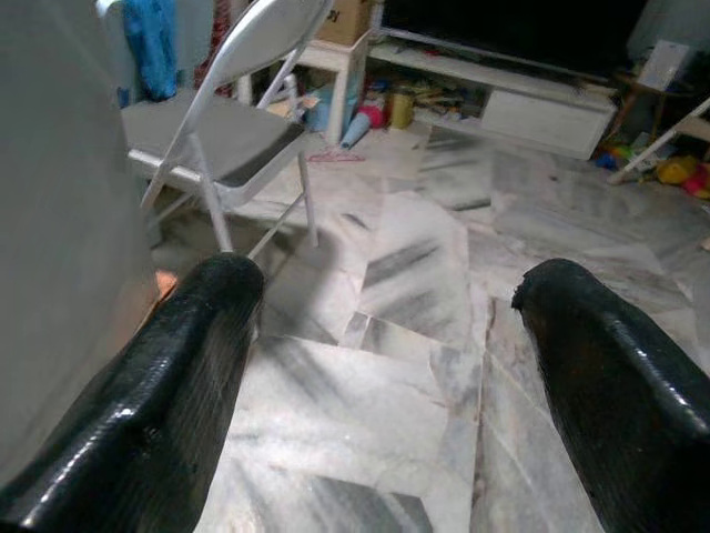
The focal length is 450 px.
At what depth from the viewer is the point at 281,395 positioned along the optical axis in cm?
94.7

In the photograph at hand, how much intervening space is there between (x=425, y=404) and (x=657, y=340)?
38.41 inches

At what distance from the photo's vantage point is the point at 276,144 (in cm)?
97.6

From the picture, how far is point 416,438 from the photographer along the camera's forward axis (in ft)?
3.030

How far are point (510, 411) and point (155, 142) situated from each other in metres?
0.938

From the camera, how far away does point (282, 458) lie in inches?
33.59

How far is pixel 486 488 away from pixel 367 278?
0.598 metres

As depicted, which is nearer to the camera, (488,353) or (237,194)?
(237,194)

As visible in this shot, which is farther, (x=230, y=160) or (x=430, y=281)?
(x=430, y=281)

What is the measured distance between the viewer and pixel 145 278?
78.2 centimetres

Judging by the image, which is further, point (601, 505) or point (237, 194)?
point (237, 194)

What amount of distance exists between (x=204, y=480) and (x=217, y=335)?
0.86 inches

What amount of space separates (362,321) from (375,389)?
0.196 m

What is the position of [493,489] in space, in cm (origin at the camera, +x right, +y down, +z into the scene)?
(26.9, 44.2, 86.8)

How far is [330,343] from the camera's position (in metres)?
1.071

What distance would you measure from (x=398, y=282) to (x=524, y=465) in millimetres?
549

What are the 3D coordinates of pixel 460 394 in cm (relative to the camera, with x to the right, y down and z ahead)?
(24.2, 30.3, 101.7)

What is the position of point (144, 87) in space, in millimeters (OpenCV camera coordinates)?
(-457, -379, 980)

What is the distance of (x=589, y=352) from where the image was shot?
0.073 m

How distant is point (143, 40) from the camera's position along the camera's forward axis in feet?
2.985

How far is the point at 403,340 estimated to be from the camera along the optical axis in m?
1.112

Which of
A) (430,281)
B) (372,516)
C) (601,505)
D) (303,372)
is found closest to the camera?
(601,505)

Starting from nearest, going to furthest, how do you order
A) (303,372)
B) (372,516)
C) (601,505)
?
(601,505) → (372,516) → (303,372)
